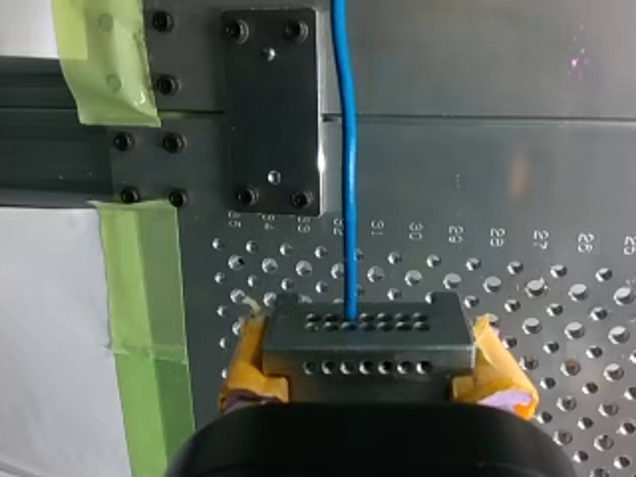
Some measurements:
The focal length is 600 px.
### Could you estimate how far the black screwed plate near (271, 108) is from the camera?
30.2 cm

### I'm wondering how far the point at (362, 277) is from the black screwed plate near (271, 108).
9.8 cm

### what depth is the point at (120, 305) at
36.8 cm

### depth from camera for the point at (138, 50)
31.9 cm

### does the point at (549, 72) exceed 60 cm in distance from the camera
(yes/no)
No

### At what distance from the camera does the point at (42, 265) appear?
38.0 cm

